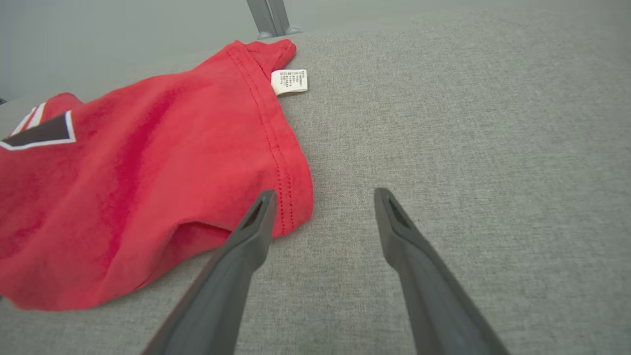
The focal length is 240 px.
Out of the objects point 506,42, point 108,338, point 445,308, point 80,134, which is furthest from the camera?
point 506,42

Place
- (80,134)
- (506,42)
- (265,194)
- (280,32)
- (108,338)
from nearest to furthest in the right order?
(265,194) < (108,338) < (80,134) < (506,42) < (280,32)

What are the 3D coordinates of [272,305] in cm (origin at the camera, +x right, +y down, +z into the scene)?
(-2.2, 6.7, 12.5)

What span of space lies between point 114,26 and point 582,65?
2.725 ft

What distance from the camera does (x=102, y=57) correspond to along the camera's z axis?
2.059 feet

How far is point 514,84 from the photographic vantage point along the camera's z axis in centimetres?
17.5

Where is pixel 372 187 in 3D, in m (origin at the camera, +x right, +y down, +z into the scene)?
(0.034, 0.007, 0.149)

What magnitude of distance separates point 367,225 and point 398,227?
5.1cm

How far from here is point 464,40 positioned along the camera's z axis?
215 mm

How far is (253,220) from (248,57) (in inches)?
7.21

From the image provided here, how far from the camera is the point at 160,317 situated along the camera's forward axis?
13.2cm

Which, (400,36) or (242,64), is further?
(400,36)

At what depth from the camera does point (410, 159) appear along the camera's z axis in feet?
0.508

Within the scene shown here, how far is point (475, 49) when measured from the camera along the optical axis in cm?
20.5

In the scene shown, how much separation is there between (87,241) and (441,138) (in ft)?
0.740

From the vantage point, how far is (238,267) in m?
0.073

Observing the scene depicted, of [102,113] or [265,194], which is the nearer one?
[265,194]

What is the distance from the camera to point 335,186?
153mm

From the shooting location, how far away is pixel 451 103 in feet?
0.571

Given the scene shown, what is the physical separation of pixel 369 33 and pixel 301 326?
0.265 m

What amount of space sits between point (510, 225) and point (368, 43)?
199 mm

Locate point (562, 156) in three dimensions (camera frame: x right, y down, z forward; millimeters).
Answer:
(147, -12, 140)

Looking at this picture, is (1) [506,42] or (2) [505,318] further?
(1) [506,42]
